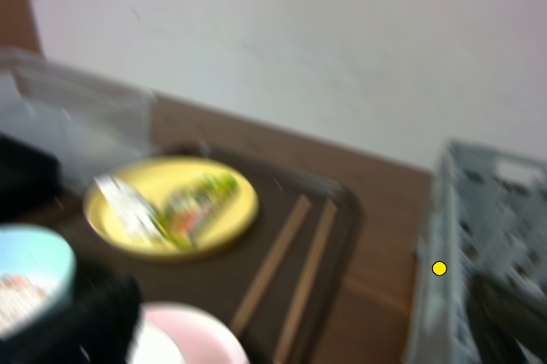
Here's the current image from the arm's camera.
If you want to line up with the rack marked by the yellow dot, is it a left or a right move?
right

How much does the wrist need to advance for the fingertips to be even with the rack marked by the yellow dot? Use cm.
13.2

